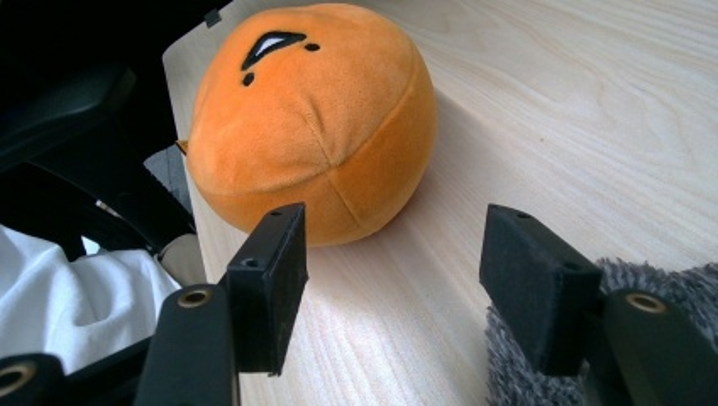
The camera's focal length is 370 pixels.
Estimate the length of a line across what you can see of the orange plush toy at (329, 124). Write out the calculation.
Physical size ≈ 10.4 cm
Edges: (196, 97), (432, 145)
Size in pixels = √((432 − 196)² + (145 − 97)²) = 241 px
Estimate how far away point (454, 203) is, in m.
0.19
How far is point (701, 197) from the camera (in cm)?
14.8
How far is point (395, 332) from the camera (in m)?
0.17
